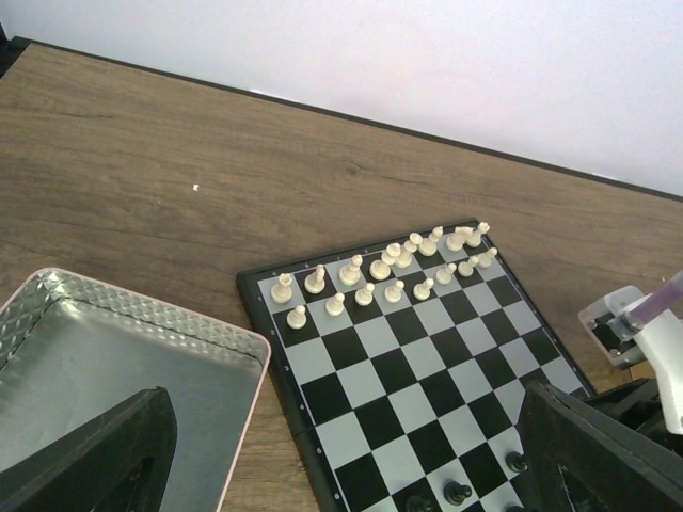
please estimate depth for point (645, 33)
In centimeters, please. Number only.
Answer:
48.2
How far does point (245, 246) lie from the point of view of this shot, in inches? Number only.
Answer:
15.6
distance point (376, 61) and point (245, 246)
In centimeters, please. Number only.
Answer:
28.9
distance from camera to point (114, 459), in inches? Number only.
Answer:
2.8
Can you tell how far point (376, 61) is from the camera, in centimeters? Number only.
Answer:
51.0
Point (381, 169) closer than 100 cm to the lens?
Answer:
Yes
